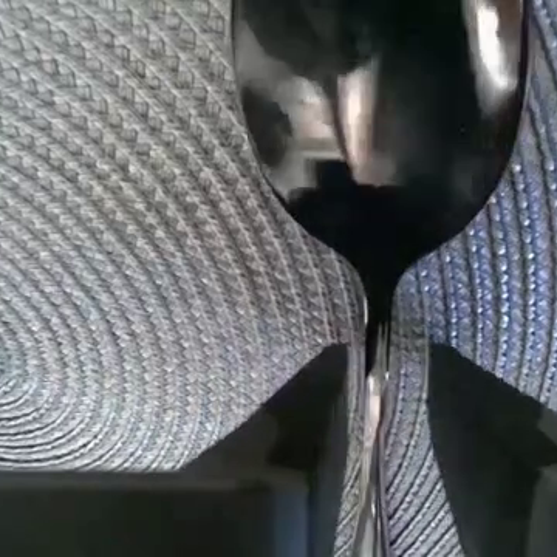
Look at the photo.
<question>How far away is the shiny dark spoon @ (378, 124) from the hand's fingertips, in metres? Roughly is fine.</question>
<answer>0.05 metres</answer>
